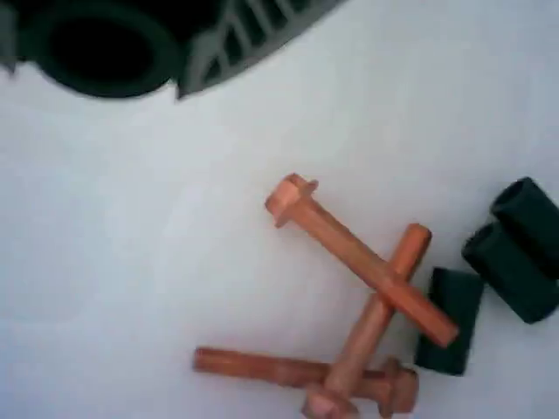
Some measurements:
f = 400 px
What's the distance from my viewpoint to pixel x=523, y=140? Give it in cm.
Close to 26.2 cm.

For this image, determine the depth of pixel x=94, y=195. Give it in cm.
Approximately 25.5 cm.

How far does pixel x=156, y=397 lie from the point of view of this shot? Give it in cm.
It's roughly 25.3 cm from the lens.

